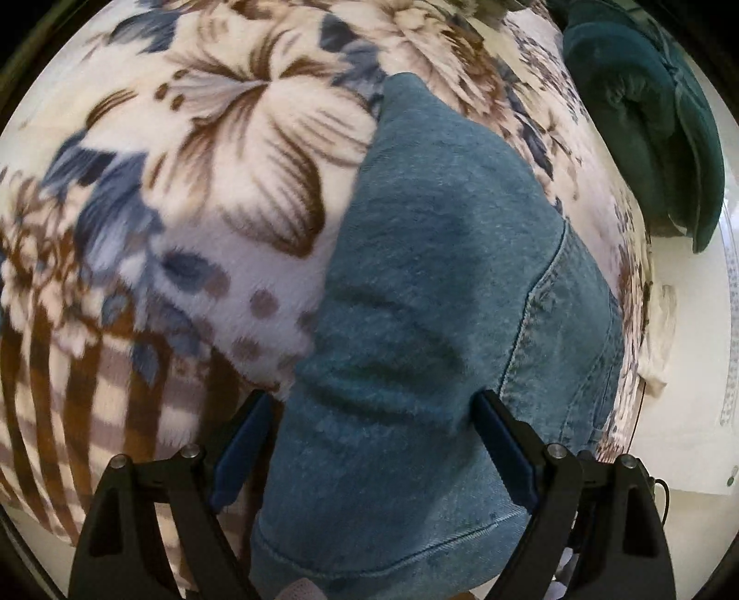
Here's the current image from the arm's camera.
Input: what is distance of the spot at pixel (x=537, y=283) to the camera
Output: I'd say 126 mm.
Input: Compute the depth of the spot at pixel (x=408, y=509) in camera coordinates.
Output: It's about 89 mm away.
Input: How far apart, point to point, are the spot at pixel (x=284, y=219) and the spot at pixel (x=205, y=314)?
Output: 46 mm
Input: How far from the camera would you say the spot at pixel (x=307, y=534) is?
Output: Depth: 78 mm.
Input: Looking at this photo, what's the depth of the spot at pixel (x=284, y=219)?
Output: 98 mm or so.
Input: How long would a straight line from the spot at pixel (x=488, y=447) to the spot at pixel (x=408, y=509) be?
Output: approx 40 mm
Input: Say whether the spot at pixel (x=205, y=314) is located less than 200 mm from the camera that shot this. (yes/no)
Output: yes
